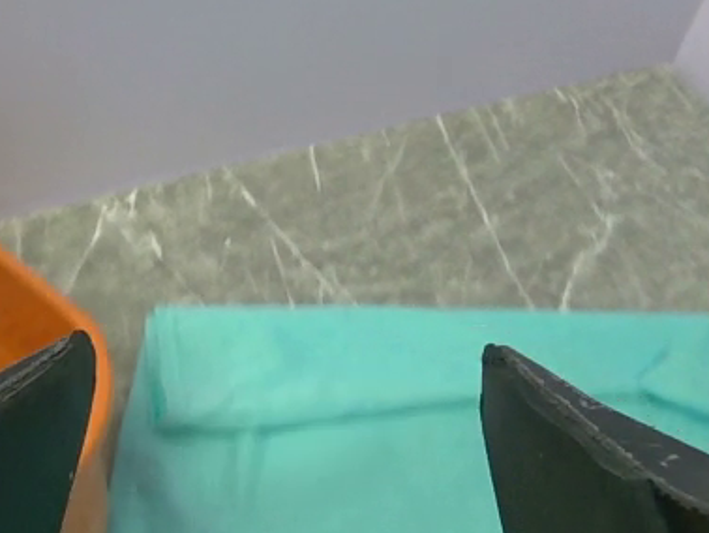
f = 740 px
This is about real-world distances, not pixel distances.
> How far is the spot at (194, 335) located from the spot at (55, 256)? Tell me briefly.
Approximately 15.1 centimetres.
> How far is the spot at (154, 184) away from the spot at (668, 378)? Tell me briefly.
Looks like 46.5 centimetres.
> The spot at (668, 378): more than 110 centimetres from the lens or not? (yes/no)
No.
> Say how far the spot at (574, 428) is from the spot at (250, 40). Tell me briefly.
The distance is about 56.7 centimetres.
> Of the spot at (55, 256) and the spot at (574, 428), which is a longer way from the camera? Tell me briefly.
The spot at (55, 256) is deeper.
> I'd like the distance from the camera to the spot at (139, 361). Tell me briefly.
It's 53.6 centimetres away.
